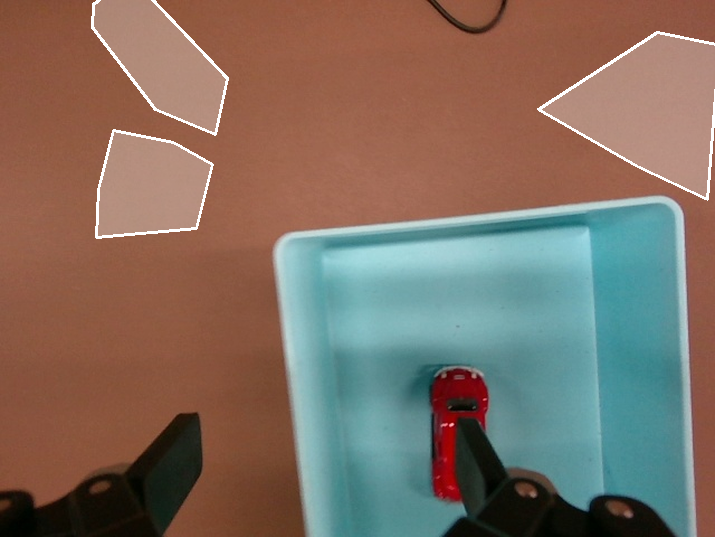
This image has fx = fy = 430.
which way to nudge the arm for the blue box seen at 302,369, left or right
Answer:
Left.
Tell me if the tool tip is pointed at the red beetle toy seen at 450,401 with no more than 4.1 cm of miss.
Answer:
No.
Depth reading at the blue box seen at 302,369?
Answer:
Roughly 28.9 cm.
